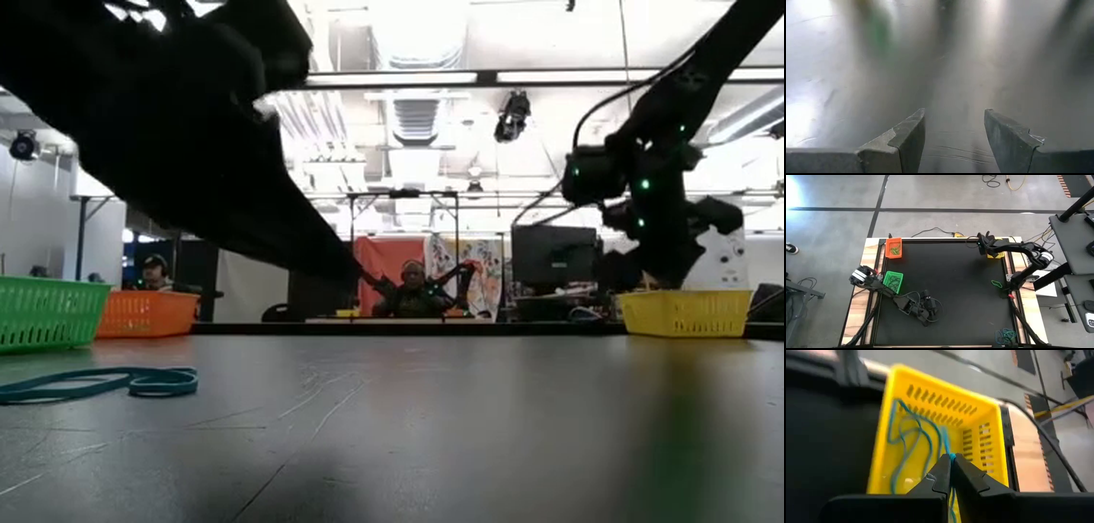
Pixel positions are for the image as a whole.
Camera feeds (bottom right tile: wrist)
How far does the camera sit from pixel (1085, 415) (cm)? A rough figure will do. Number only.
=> 247
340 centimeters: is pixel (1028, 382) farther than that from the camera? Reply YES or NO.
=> NO.
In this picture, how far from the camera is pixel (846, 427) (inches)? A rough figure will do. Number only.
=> 6
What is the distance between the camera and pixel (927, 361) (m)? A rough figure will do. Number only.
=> 1.23
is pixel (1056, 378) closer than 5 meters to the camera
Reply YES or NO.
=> YES.
